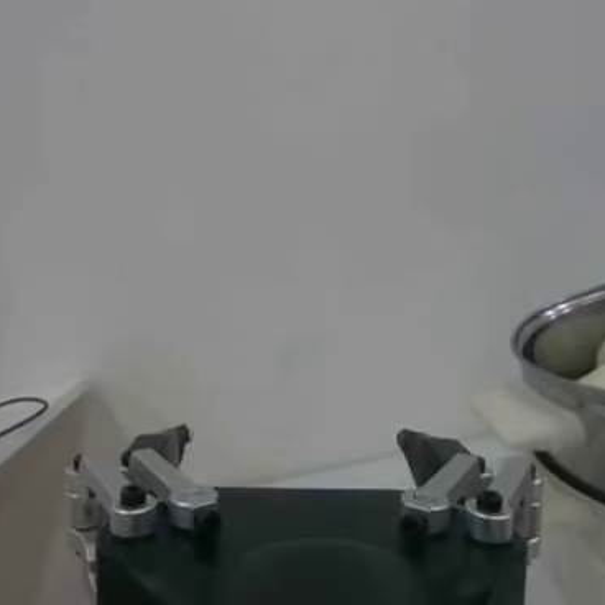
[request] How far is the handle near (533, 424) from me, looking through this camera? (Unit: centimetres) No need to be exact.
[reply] 34
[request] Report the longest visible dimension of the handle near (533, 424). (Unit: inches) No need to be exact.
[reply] 3
